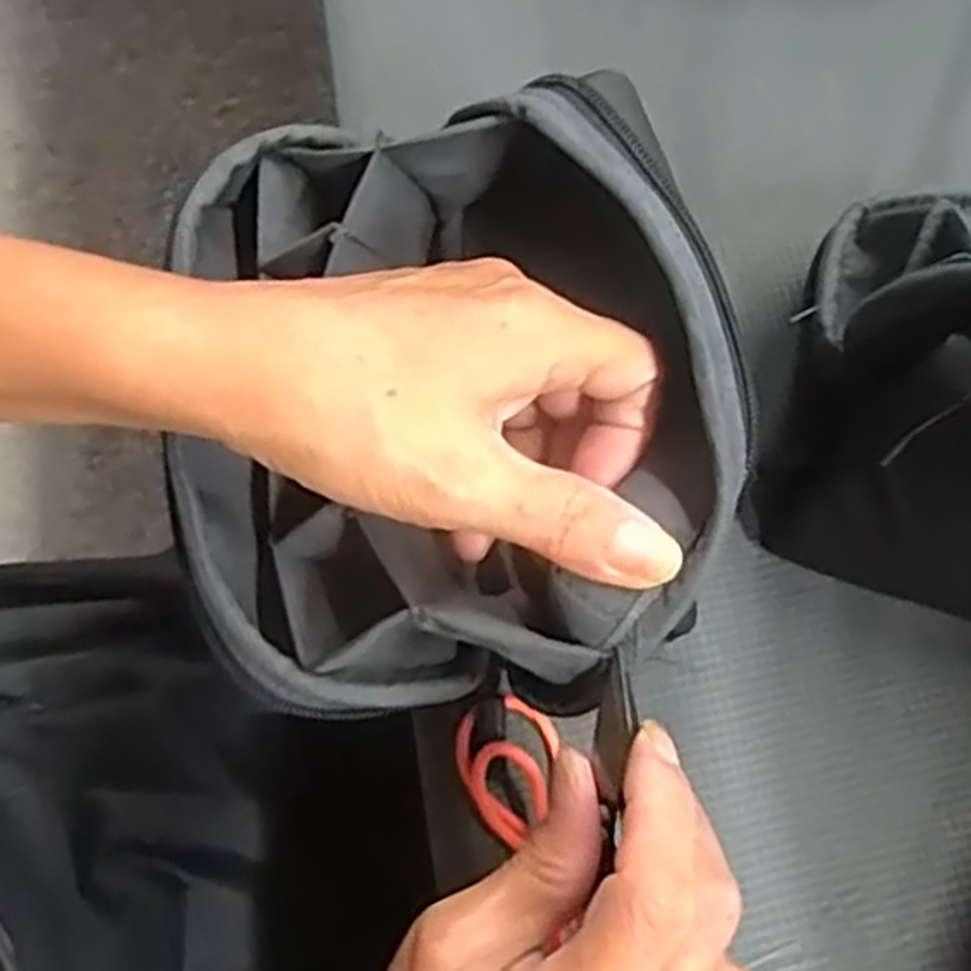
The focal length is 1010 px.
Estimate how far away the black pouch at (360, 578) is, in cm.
26.3
